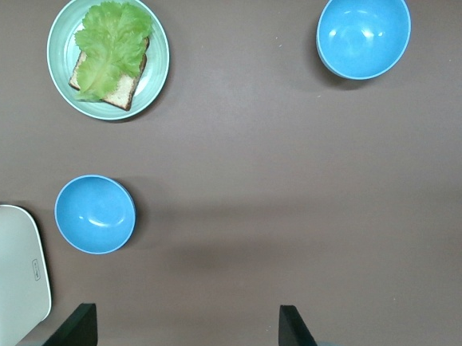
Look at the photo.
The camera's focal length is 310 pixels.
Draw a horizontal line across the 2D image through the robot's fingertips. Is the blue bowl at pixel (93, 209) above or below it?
above

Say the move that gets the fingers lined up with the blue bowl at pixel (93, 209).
8 in left, 0 in up

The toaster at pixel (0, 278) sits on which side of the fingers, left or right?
left

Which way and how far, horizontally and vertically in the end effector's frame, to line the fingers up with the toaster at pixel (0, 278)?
12 in left, 3 in down

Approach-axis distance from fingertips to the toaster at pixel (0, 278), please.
11 in

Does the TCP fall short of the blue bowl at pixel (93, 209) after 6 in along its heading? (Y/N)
Y

